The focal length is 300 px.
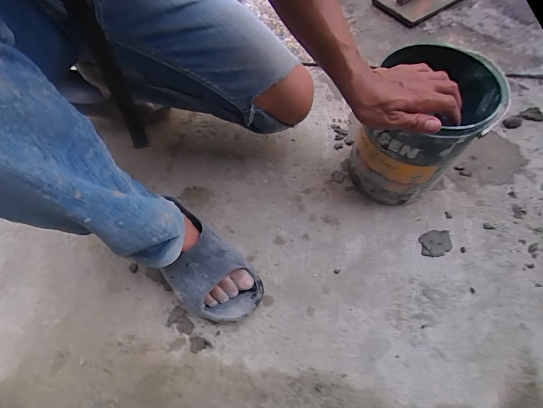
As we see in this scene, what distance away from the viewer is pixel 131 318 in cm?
48.1

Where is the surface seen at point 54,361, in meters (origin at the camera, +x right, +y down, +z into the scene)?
(-0.328, 0.239, 0.450)

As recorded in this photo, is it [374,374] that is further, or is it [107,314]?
[107,314]

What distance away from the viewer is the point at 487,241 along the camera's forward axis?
520 mm

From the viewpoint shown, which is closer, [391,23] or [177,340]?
[177,340]

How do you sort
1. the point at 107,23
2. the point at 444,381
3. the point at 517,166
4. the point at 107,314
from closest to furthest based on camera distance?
the point at 107,23
the point at 444,381
the point at 107,314
the point at 517,166

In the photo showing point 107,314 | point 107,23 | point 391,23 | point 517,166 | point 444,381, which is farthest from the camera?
point 391,23

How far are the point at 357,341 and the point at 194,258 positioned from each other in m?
0.279

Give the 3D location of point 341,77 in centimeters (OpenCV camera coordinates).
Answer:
(8.7, -15.7, 36.9)

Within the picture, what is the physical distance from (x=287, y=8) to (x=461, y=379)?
551 mm

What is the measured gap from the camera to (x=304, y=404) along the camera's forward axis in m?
0.417

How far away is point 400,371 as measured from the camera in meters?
0.432

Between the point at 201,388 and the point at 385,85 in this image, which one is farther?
the point at 201,388

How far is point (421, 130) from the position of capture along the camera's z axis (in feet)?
1.238

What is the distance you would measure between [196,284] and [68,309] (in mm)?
228

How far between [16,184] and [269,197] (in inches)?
16.56

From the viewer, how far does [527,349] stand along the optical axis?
1.416 feet

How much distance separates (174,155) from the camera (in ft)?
2.073

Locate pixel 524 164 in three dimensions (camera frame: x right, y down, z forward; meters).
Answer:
(0.489, -0.076, 0.575)

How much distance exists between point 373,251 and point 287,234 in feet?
0.508

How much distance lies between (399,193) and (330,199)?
0.406 ft

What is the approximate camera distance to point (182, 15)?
0.414 m

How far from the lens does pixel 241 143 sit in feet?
2.122
